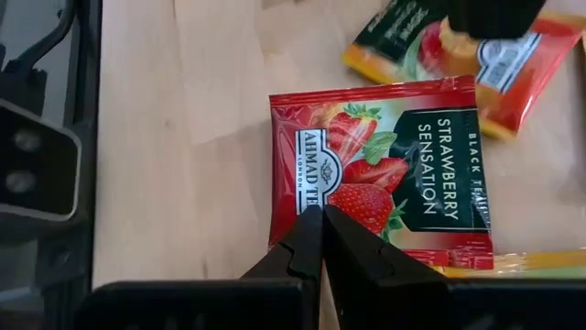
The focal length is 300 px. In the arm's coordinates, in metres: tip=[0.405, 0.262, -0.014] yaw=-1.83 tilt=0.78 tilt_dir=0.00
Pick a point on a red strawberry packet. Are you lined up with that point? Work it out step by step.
Red strawberry packet: at (385, 179)
Going straight down, the gripper lands at: (327, 216)
Offset right in the image ≈ 0.020 m
Offset up in the image ≈ 0.009 m
Image right, in the arm's axes = (cos(yaw), sin(yaw)) = (cos(-1.83), sin(-1.83)) = (-0.256, -0.967)
Image up, in the arm's axes = (-sin(yaw), cos(yaw)) = (0.967, -0.256)
Move = offset right × image right + offset up × image up = 0.020 × (-0.256, -0.967) + 0.009 × (0.967, -0.256) = (0.004, -0.022) m
Target = tip + move = (0.405, 0.262) + (0.004, -0.022) = (0.409, 0.240) m
Length of the move = √(0.004² + (-0.022)²) = 0.022 m
Lined up (within 0.02 m)? 0.022 ≥ 0.02, so no
